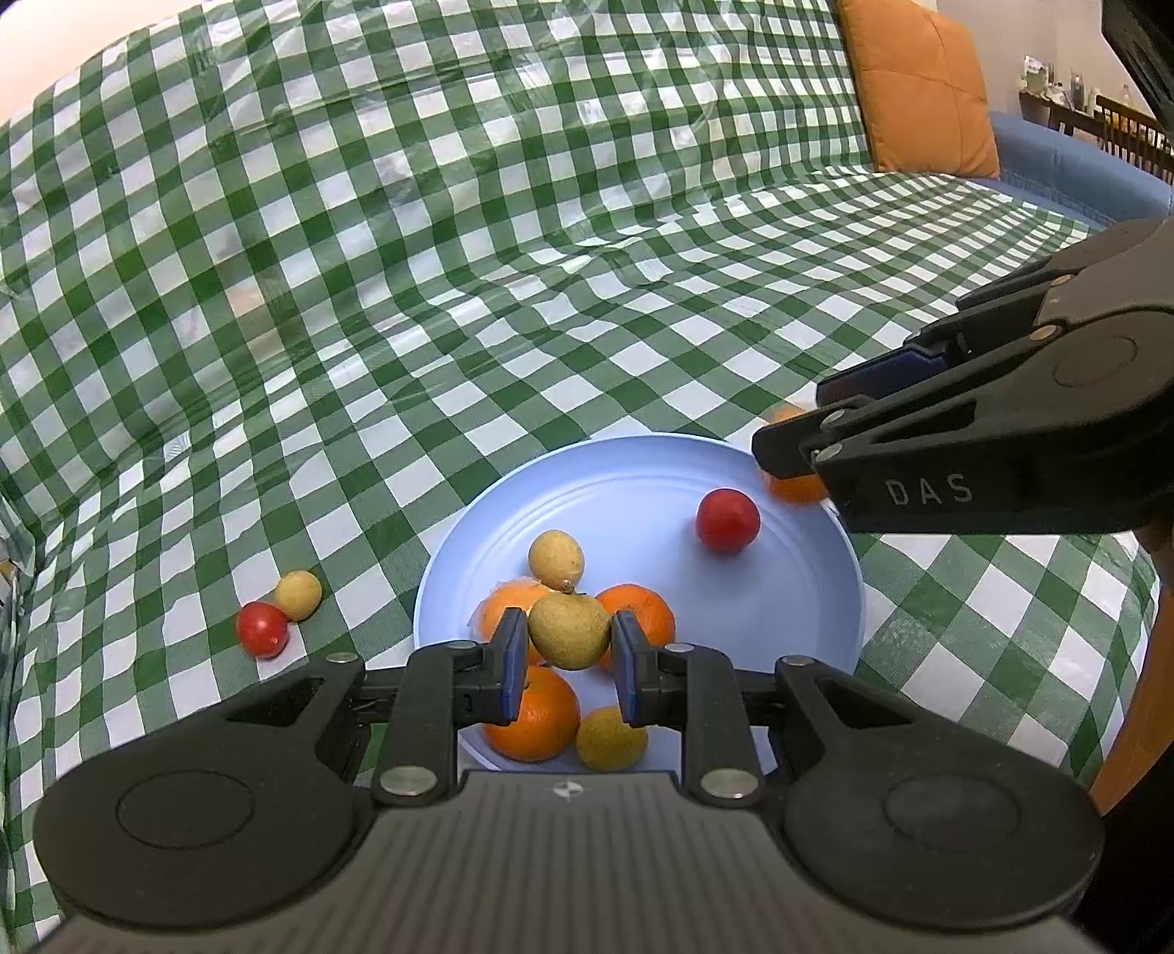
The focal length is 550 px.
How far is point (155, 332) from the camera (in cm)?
39.9
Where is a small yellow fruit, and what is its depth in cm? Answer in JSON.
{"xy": [299, 591], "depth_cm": 27.9}
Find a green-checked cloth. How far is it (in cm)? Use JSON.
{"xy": [323, 263], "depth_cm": 47.3}
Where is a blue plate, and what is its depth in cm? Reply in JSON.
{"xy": [625, 498], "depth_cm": 30.2}
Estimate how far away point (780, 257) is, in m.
0.527
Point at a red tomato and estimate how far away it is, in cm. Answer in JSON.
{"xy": [727, 514], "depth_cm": 25.5}
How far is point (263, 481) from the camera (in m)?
0.370
